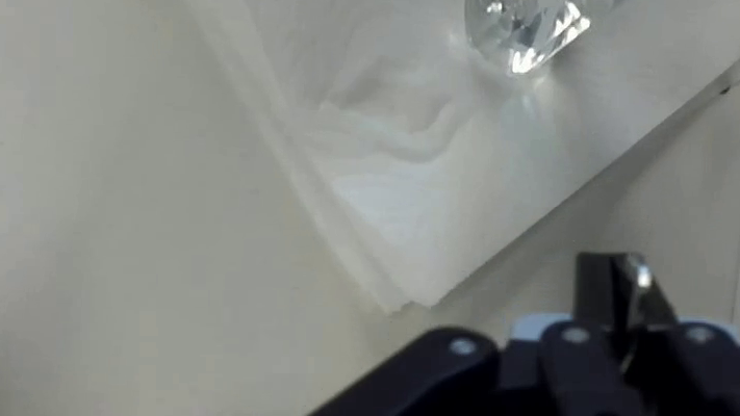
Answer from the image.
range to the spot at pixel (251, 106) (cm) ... 26.4
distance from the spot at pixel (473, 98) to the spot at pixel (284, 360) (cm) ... 12.6
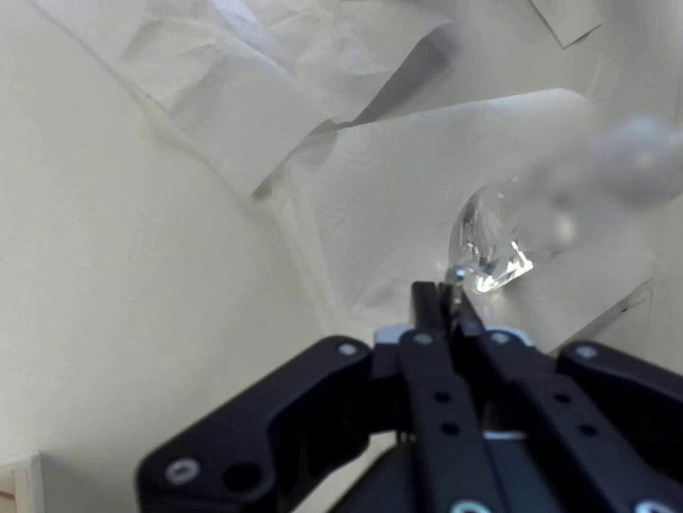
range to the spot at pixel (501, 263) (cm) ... 32.1
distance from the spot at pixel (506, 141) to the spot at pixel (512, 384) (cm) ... 30.9
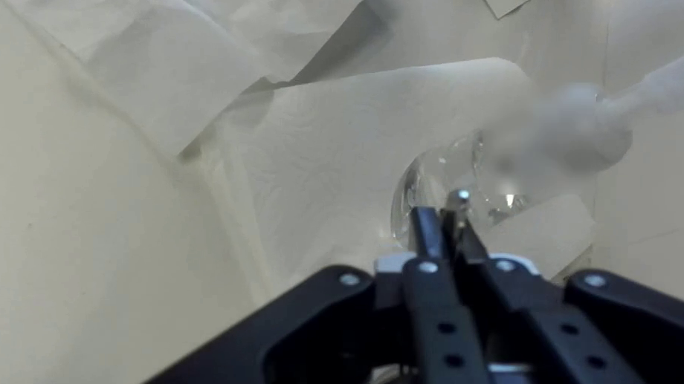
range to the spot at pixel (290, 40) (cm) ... 31.0
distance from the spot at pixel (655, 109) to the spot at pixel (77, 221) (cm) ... 24.9
